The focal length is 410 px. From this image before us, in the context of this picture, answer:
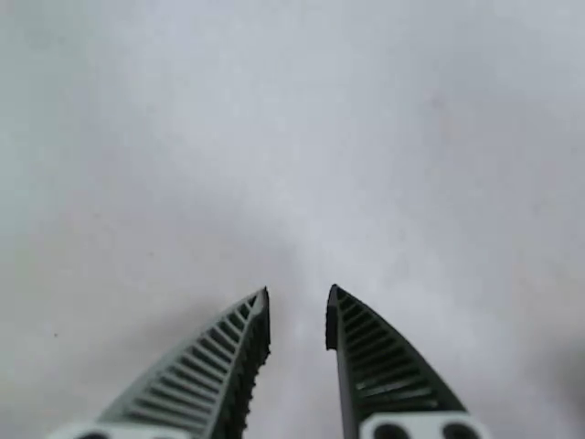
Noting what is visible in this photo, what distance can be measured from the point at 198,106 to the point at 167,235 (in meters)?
0.05

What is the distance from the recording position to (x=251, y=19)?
6.43 inches

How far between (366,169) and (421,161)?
0.02 metres

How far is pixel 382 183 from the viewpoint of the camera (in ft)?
0.52

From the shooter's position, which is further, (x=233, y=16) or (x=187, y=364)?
(x=233, y=16)

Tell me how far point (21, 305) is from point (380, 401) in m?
0.12

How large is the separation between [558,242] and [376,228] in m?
0.07

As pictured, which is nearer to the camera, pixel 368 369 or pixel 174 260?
pixel 368 369

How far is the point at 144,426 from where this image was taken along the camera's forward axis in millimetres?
74

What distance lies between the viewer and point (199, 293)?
0.477 feet

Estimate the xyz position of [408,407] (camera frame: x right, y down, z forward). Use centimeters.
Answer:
(2.2, 3.6, 8.0)

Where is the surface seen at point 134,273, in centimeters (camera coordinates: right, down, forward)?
(-5.5, 1.8, 14.5)

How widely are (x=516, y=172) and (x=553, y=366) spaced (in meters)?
0.07

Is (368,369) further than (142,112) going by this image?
No

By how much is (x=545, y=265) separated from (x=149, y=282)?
14.6 cm

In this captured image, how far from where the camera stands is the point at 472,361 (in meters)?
0.15

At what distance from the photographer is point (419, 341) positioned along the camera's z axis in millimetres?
149

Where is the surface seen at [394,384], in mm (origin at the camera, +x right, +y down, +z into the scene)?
(21, 34, 85)

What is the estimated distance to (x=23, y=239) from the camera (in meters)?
0.14

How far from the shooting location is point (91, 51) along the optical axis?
156 millimetres

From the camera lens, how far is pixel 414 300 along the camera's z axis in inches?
5.96
